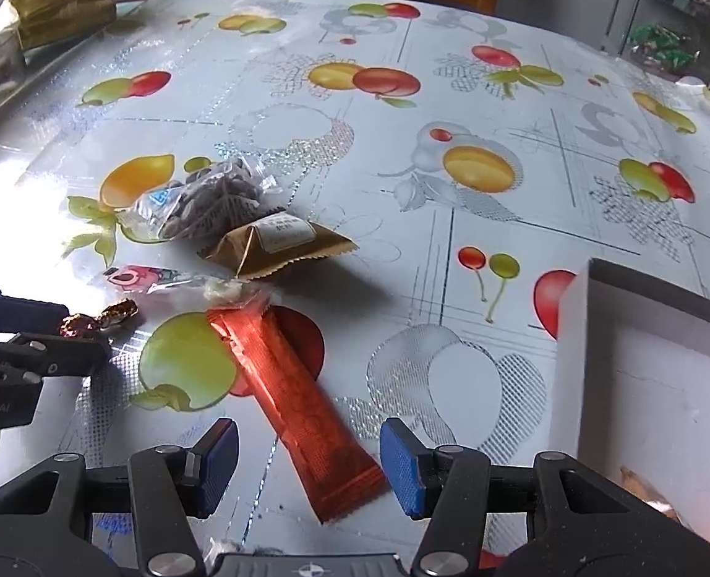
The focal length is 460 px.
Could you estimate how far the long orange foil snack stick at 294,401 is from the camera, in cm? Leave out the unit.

19.4

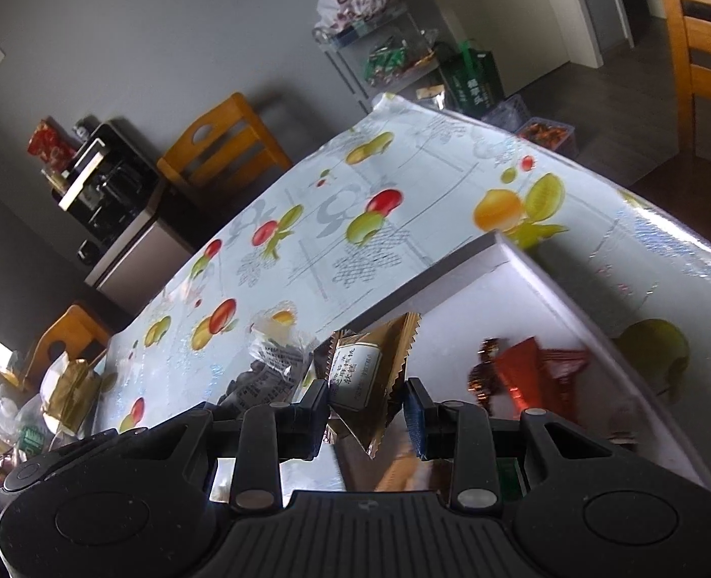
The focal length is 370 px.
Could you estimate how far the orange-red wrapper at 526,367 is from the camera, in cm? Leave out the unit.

21.1

